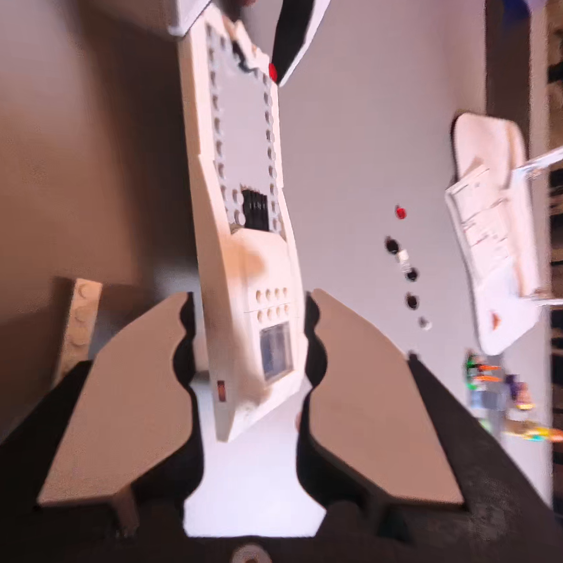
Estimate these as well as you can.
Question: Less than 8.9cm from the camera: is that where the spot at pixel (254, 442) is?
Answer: no

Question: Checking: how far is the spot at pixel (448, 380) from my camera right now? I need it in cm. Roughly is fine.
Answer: 30cm

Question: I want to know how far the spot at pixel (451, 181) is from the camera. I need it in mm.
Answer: 336mm

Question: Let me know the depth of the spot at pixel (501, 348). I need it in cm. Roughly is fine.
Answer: 37cm

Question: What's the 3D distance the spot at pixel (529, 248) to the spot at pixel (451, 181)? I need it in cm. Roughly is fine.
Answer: 17cm

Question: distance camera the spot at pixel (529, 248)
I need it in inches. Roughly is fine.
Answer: 17in

